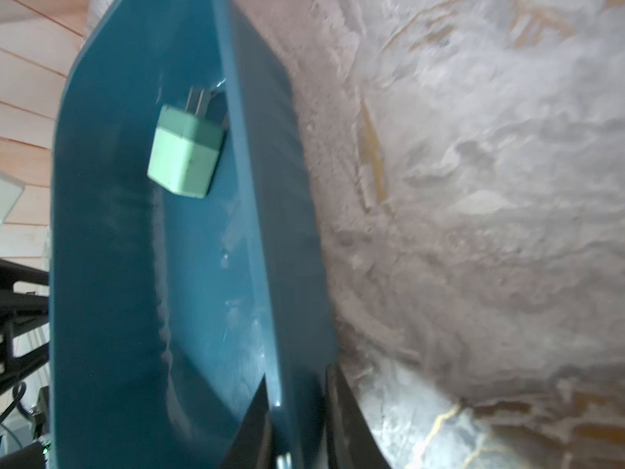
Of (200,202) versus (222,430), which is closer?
(222,430)

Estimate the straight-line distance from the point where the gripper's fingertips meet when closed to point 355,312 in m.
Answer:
0.04

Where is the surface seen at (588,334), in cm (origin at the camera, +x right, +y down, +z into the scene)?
(8.4, 2.8, 8.2)

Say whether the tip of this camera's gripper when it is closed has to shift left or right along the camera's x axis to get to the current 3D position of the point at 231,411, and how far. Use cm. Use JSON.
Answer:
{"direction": "left", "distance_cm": 4.6}

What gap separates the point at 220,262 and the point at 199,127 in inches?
2.99

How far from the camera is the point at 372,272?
0.395ft

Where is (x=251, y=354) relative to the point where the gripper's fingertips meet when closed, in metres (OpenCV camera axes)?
(-0.033, 0.012, 0.051)

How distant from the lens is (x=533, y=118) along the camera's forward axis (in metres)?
0.09

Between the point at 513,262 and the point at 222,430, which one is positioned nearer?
the point at 513,262

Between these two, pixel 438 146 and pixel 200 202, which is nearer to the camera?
pixel 438 146

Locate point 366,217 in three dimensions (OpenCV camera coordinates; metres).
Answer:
(0.025, -0.008, 0.123)

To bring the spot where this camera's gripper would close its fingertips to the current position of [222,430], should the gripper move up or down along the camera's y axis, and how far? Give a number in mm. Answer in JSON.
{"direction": "down", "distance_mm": 57}

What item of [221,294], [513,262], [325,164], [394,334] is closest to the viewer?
[513,262]

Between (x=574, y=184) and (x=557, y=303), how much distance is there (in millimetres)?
36

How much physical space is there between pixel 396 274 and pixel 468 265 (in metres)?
0.03

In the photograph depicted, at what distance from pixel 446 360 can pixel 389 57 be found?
0.12 m

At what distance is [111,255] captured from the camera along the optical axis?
0.18m

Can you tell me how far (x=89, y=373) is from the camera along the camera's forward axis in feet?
0.51

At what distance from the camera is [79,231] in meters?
0.17

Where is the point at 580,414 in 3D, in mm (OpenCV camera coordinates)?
(82, 51, 82)

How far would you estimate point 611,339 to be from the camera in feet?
0.26

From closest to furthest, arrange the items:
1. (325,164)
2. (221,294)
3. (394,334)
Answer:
(394,334) < (325,164) < (221,294)

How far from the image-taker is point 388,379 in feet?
0.38

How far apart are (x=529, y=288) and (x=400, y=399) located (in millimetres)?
64

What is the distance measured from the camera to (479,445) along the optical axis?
0.10m

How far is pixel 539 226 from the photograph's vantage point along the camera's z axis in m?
0.09
